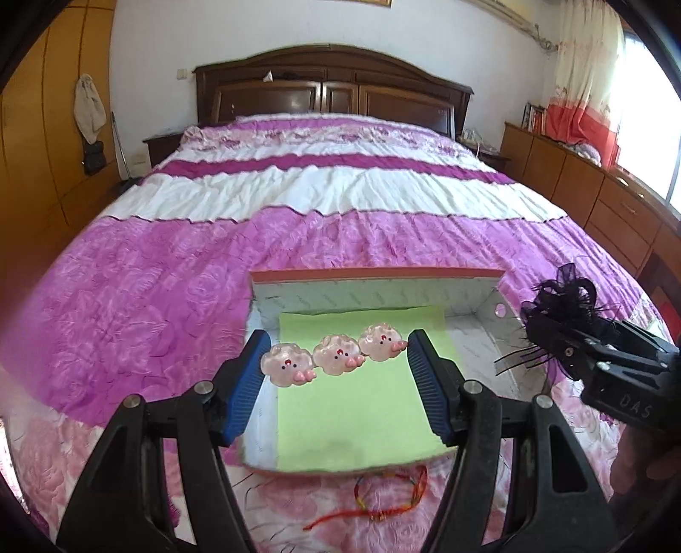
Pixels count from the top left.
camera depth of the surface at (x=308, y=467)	0.17 metres
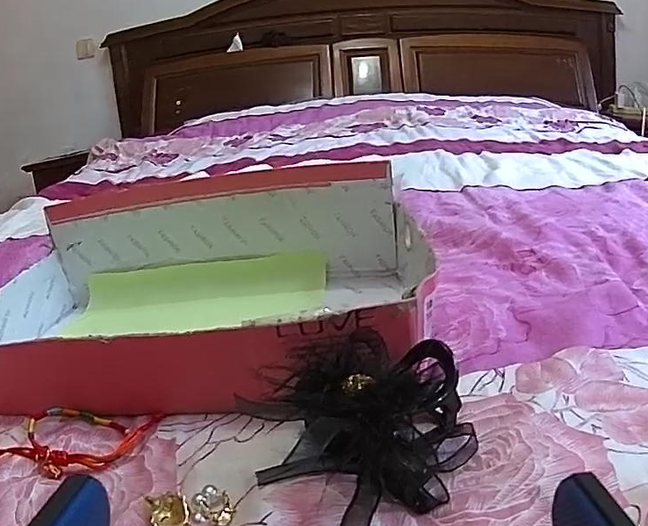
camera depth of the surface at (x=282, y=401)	0.24 metres
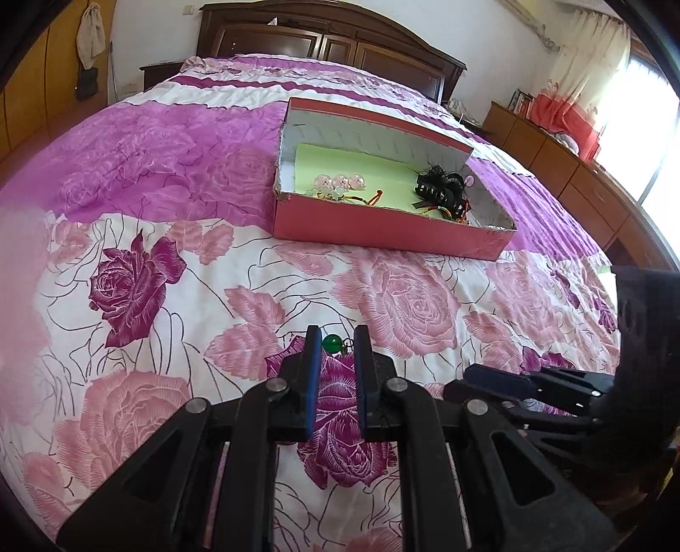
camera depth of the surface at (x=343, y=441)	0.12 metres
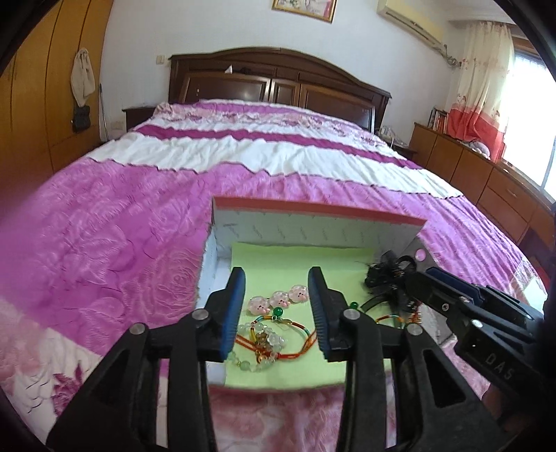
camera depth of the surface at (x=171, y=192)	0.33 metres
